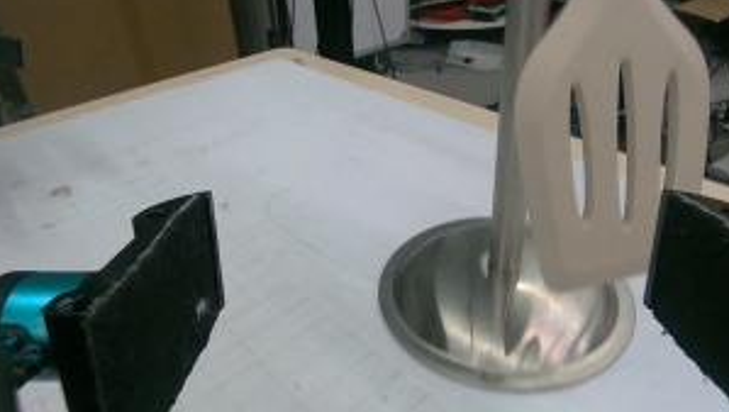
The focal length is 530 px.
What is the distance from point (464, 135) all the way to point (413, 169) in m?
0.076

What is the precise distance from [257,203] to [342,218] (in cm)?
7.6

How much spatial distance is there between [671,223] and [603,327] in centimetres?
19.9

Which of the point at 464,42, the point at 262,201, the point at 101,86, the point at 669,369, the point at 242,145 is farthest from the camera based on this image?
the point at 464,42

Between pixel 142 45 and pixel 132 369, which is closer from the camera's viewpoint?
pixel 132 369

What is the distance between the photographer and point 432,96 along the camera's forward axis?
1.894 feet

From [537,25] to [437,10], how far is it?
2.813m

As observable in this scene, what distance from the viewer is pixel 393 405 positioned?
24.9 cm

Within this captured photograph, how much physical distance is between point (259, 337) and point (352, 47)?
1.392 metres

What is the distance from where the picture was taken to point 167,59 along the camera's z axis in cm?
195.4

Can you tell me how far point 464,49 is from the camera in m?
2.694

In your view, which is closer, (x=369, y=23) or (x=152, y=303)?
(x=152, y=303)

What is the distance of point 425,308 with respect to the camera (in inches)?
11.64

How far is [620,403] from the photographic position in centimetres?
23.6

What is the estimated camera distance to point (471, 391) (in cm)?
25.1

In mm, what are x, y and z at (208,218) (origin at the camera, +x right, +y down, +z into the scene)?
(-28, 2, 97)

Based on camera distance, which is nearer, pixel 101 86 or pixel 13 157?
pixel 13 157

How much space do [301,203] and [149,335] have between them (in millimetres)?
342

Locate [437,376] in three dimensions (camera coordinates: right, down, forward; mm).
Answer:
(36, 84, 260)

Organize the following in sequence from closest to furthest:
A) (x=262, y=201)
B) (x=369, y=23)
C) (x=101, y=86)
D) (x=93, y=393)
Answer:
(x=93, y=393) < (x=262, y=201) < (x=101, y=86) < (x=369, y=23)

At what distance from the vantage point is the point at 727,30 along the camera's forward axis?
7.126ft

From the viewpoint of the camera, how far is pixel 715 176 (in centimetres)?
149.3

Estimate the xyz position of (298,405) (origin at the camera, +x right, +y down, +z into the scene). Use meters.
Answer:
(-0.031, 0.096, 0.255)
